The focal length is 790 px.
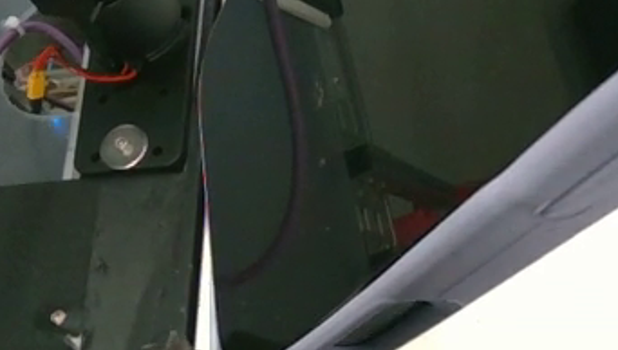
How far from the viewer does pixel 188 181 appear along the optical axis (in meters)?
0.456

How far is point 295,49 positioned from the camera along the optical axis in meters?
0.111

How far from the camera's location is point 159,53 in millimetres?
485

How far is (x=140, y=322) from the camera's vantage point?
0.421 metres

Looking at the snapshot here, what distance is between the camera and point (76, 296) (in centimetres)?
43.5

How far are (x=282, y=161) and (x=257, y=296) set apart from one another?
0.83 inches

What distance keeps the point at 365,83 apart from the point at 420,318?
26mm

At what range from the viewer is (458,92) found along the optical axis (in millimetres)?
68

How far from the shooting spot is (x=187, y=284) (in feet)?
1.398

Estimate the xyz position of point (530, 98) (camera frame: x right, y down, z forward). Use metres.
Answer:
(0.016, -0.005, 0.058)

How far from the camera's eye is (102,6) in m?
0.431

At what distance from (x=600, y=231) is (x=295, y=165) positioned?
32.2 cm

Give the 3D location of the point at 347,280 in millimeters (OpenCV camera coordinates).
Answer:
(4, 12, 86)

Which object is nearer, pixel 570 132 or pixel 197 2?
pixel 570 132

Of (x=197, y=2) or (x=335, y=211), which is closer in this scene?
(x=335, y=211)

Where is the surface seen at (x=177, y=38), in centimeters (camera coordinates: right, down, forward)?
(-8.1, -8.2, 48.8)

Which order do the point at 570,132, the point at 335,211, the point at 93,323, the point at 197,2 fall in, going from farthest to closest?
the point at 197,2 → the point at 93,323 → the point at 335,211 → the point at 570,132

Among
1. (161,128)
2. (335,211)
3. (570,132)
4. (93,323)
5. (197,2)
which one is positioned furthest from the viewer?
(197,2)

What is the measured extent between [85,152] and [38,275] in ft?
0.262

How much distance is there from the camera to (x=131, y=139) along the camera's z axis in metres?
0.468

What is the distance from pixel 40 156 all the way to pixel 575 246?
1.043 ft

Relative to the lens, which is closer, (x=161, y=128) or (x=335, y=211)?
(x=335, y=211)

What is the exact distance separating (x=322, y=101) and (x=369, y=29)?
0.046 feet
